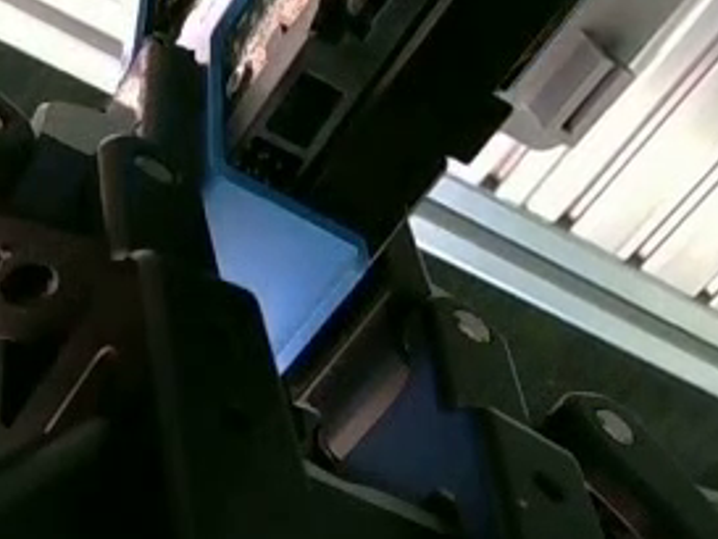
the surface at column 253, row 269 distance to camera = 0.13 m.
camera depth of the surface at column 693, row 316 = 0.50 m.
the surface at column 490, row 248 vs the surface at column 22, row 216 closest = The surface at column 22, row 216.
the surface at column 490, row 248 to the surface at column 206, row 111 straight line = 0.34 m.
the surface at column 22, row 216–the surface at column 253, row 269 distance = 0.04 m.
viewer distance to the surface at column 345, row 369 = 0.13 m.
